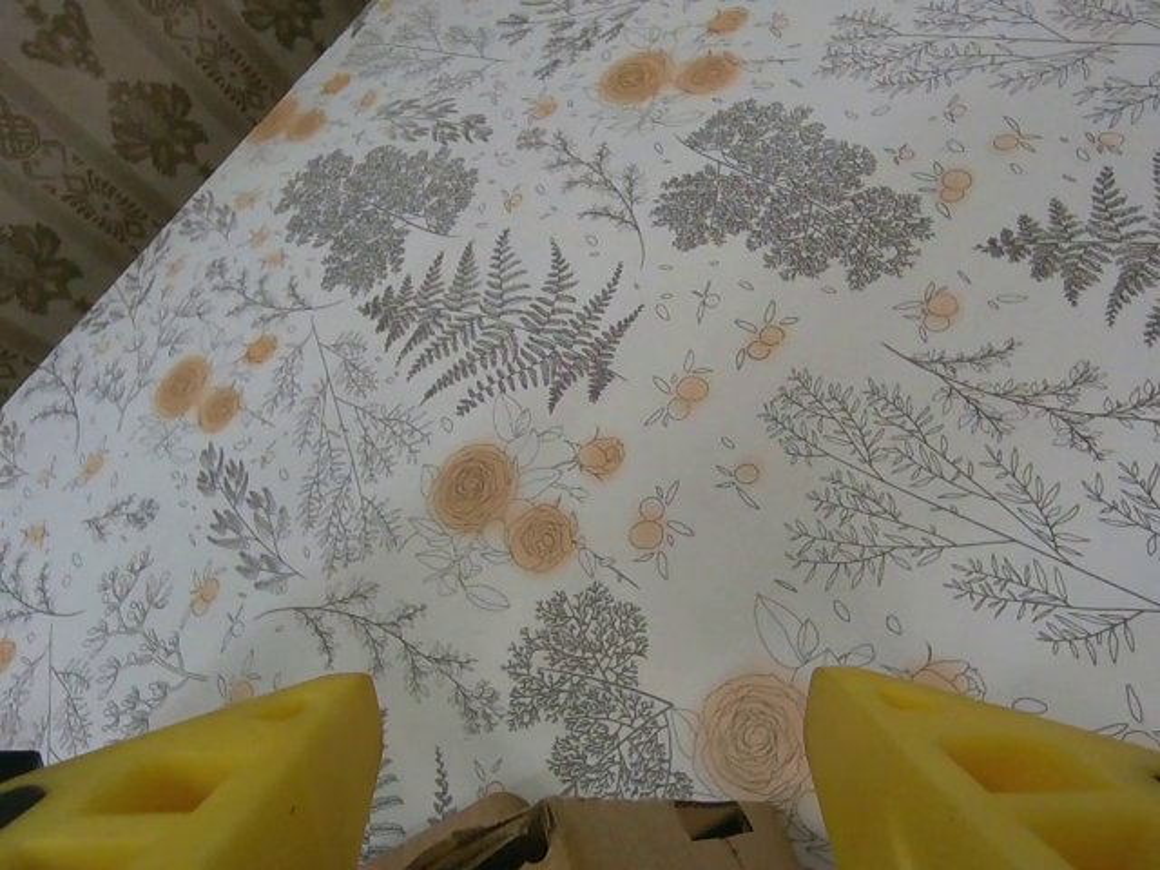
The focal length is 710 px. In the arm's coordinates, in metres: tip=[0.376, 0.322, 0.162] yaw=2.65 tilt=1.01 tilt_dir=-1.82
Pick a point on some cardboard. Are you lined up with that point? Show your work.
Cardboard: pixel (744, 838)
Spot straight below the gripper: (762, 778)
Offset right in the picture ≈ -0.005 m
Offset up in the picture ≈ -0.015 m
Picture right, in the arm's axes = (cos(yaw), sin(yaw)) = (cos(2.65), sin(2.65)) = (-0.882, 0.472)
Picture up, in the arm's axes = (-sin(yaw), cos(yaw)) = (-0.472, -0.882)
Move = offset right × picture right + offset up × picture up = -0.005 × (-0.882, 0.472) + (-0.015) × (-0.472, -0.882) = (0.011, 0.011) m
New position = tip + move = (0.376, 0.322) + (0.011, 0.011) = (0.387, 0.333) m
Length of the move = √(0.011² + 0.011²) = 0.016 m
Lined up (within 0.02 m)? 0.016 < 0.02, so yes
